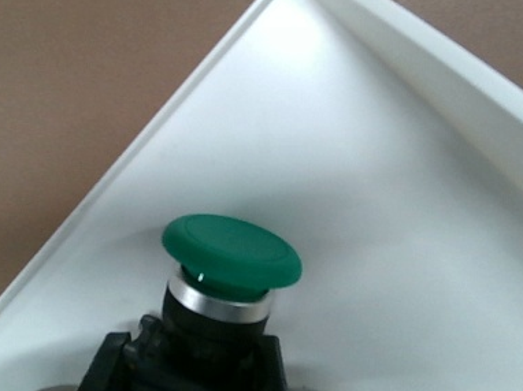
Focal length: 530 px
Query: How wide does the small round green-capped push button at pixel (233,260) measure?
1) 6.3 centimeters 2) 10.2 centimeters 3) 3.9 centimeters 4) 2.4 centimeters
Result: 3
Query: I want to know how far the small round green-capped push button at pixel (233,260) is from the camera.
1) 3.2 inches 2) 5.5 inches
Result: 2
